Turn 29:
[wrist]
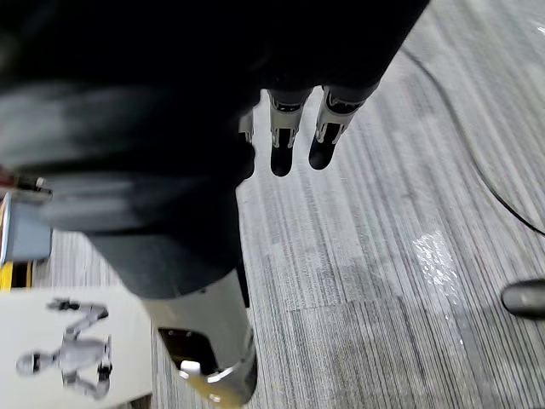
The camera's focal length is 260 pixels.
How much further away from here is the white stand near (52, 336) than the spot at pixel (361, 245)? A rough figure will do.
0.25 metres
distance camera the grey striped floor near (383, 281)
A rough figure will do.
0.57 metres
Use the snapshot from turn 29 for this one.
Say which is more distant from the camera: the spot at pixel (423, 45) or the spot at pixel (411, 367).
The spot at pixel (423, 45)
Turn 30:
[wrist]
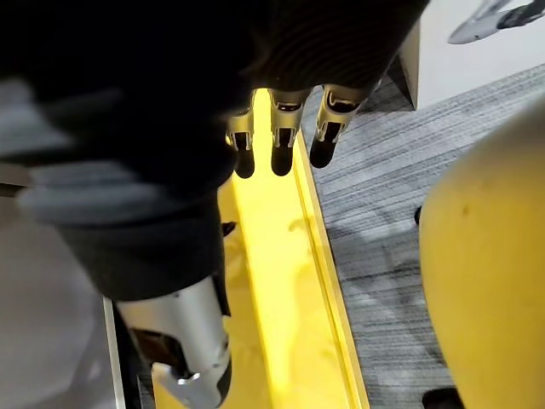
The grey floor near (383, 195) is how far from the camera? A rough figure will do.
0.56 metres
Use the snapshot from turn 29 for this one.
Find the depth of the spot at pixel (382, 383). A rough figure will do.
0.54 metres
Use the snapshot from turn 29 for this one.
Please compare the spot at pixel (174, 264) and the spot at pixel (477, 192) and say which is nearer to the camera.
The spot at pixel (174, 264)
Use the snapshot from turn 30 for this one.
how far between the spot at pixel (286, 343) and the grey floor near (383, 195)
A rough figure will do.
0.36 metres
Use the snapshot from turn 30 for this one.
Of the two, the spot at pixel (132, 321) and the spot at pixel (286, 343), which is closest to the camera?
The spot at pixel (132, 321)
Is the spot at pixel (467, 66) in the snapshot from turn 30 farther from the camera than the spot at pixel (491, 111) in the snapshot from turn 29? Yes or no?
No
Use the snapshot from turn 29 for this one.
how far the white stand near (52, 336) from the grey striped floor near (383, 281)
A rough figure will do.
1.06 metres
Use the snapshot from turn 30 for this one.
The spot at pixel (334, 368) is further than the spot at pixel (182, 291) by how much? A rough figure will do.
0.33 metres
